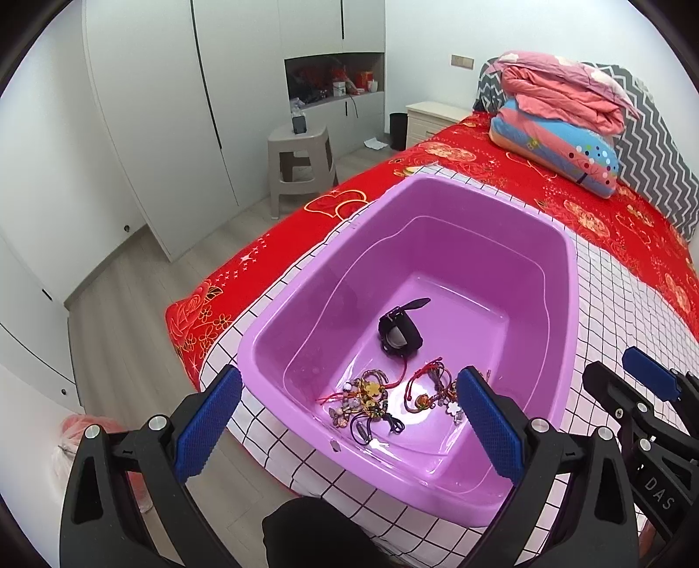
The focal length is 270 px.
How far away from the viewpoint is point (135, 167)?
0.848m

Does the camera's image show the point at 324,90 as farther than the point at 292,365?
Yes

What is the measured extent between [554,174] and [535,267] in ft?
2.977

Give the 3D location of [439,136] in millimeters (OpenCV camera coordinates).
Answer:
(388, -678, 978)

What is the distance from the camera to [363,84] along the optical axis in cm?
176.5

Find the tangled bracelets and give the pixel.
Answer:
(371, 400)

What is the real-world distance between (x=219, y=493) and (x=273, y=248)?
83.0cm

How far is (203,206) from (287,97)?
0.807 meters

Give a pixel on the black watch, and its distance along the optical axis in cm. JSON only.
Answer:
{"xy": [400, 334], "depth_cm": 35.3}

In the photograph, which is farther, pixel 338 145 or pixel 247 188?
pixel 338 145

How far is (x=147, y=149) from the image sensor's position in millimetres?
843

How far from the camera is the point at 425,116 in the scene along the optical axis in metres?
1.449

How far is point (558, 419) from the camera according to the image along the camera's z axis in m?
0.137

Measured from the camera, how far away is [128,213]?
129.3 cm

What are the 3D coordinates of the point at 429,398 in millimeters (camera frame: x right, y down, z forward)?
(105, 141, 324)

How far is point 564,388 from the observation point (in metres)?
0.151

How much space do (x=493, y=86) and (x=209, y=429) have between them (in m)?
1.971

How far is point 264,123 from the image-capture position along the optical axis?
4.129ft

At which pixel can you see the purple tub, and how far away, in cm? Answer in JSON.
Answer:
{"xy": [564, 280], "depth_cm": 23.1}

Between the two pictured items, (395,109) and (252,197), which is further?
(395,109)
